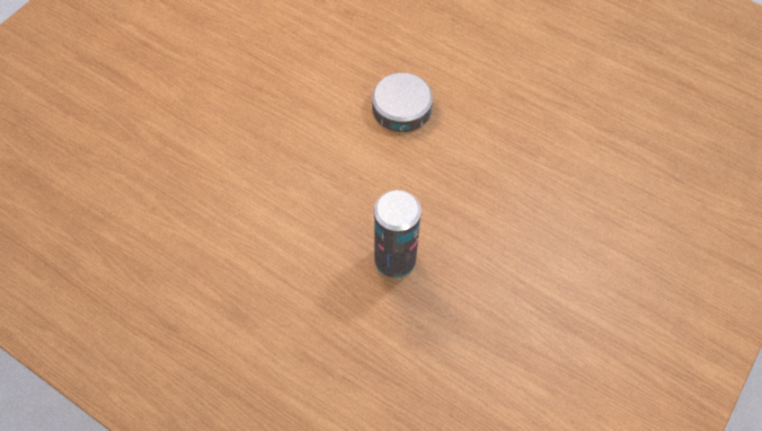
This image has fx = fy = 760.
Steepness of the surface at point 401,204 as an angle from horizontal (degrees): 0
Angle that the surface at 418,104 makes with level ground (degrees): 0
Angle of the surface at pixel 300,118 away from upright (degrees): 90
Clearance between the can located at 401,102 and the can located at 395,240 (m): 0.170
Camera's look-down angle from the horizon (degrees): 61
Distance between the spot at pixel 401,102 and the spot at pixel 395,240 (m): 0.261
